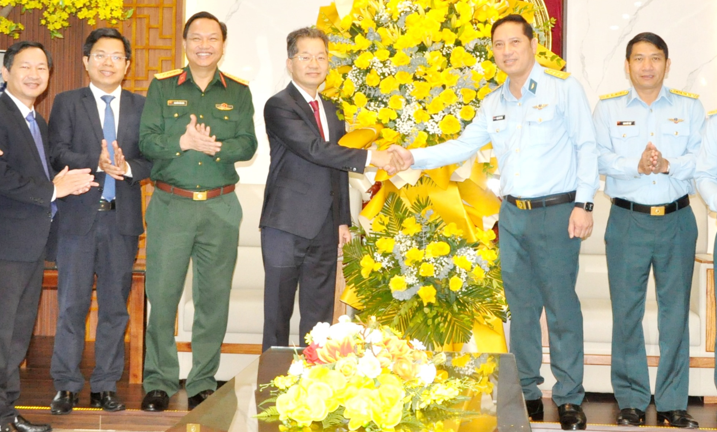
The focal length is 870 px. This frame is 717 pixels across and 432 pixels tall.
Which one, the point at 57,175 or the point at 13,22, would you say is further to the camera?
the point at 13,22

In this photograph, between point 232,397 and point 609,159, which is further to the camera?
point 609,159

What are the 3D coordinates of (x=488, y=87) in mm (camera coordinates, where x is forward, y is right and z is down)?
(3699, 556, -546)

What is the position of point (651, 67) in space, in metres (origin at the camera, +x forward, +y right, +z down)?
(3.77, 1.28, -0.65)

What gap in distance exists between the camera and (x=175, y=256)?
399 centimetres

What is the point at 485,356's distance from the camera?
3024 millimetres

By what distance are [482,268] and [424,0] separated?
44.3 inches

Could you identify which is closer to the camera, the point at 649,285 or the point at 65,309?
the point at 65,309

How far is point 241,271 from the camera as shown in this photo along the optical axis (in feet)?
15.9

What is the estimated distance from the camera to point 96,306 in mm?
5937

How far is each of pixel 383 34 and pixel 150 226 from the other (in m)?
1.44

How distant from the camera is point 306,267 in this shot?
396 cm

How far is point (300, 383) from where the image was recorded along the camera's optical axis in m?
2.13

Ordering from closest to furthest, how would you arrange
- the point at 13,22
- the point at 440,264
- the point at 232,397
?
the point at 232,397 → the point at 440,264 → the point at 13,22

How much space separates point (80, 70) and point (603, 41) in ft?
11.9

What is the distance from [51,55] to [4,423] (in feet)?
9.74

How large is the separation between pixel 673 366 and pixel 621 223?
65cm

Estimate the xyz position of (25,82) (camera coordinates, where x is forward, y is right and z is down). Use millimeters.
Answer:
(3748, -1419, -569)

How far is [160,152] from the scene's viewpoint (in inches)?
154

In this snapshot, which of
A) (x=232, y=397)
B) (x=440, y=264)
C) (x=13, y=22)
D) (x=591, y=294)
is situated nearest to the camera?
(x=232, y=397)

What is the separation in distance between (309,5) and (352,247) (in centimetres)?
277

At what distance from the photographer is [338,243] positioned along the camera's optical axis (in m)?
4.09

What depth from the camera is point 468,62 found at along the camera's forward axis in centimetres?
347
